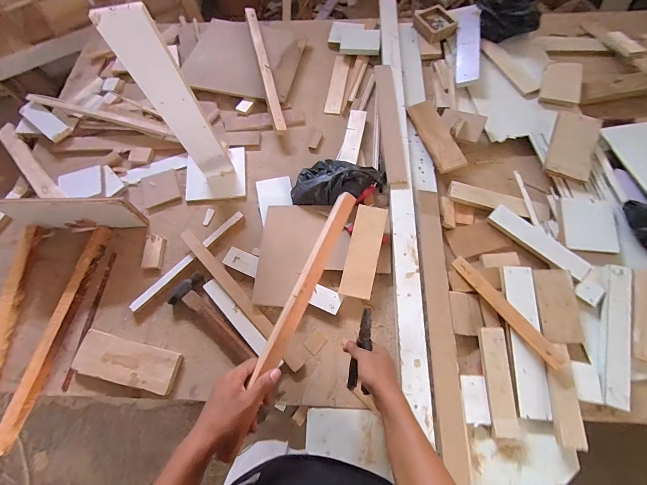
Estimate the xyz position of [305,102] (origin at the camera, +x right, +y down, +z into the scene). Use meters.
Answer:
(-0.054, -0.424, 0.923)

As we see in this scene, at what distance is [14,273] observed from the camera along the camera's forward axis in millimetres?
712

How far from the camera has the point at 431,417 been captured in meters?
0.564

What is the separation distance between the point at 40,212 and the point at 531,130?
1.249 metres

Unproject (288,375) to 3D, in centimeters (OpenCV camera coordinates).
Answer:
(-7.3, 27.8, 63.7)

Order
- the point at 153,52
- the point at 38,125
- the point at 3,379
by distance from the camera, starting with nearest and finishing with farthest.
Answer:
the point at 153,52
the point at 3,379
the point at 38,125

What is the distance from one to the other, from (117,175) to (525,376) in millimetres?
1089

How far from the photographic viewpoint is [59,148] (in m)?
0.887

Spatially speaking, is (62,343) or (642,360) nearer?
(642,360)

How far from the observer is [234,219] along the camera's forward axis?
0.768 meters

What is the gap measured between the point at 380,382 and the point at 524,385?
325 mm

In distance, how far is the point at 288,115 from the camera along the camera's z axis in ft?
2.946

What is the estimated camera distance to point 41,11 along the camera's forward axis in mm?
1395

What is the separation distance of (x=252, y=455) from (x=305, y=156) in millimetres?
710

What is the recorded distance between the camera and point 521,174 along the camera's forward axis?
0.771 metres

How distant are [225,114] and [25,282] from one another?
2.162 ft

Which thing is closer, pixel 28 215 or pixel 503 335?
pixel 503 335

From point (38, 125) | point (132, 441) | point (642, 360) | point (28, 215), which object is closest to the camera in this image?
point (642, 360)

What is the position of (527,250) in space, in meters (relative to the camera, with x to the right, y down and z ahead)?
(0.474, 0.020, 0.710)

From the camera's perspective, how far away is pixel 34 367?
0.646m

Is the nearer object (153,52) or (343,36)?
(153,52)

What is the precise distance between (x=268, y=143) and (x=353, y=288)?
48.9 cm

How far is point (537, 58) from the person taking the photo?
35.53 inches
